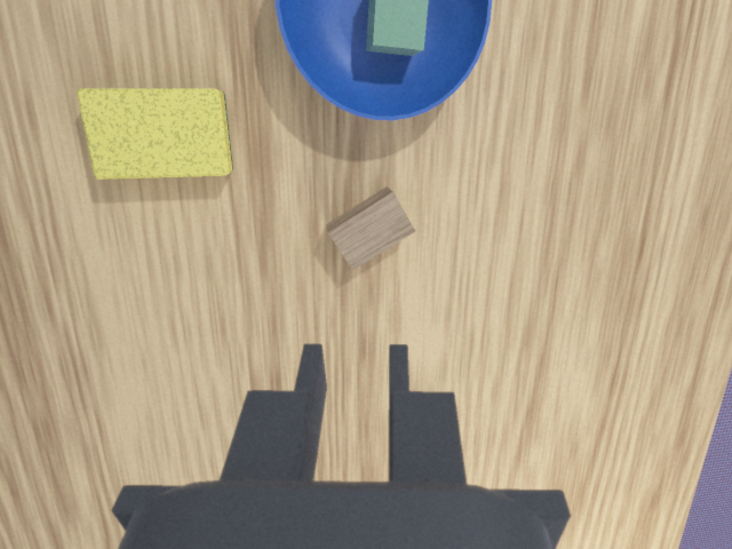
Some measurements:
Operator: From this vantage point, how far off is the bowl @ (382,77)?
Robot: around 383 mm
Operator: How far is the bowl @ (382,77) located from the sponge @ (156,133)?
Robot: around 183 mm
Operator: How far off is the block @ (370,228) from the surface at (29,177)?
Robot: around 274 mm
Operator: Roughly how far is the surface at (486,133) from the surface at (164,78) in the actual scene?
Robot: around 272 mm
